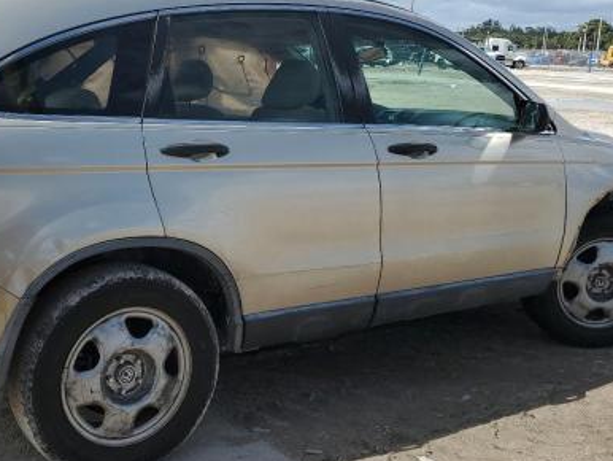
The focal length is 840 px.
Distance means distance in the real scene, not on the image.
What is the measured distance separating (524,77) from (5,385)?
4504 centimetres

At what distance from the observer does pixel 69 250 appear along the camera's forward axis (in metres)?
2.83

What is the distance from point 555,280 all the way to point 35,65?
2961 millimetres

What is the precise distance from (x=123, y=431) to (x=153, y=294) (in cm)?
55

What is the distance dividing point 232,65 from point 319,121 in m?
0.45

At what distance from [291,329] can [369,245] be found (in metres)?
0.50

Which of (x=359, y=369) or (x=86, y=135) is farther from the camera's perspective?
(x=359, y=369)

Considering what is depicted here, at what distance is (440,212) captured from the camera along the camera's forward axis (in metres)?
3.90

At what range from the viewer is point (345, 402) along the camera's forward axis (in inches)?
158

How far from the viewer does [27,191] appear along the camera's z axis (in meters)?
2.75

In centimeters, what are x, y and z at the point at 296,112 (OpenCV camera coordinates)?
(-4, -50, 353)

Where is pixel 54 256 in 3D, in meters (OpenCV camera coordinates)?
(-0.86, 0.09, 2.81)

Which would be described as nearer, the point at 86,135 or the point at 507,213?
the point at 86,135

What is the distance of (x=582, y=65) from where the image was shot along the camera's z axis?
2715 inches

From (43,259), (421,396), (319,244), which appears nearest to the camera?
(43,259)

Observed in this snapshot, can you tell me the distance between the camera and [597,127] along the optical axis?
1655 cm

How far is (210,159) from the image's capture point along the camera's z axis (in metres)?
3.16

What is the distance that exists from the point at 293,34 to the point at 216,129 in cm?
68

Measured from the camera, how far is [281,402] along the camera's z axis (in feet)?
13.0

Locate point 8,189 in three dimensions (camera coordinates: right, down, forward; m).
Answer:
(-0.99, -0.13, 2.72)

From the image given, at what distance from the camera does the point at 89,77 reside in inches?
118

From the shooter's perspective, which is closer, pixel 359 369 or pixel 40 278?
pixel 40 278

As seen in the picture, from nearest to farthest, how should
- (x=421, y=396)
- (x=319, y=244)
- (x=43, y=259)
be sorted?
(x=43, y=259), (x=319, y=244), (x=421, y=396)
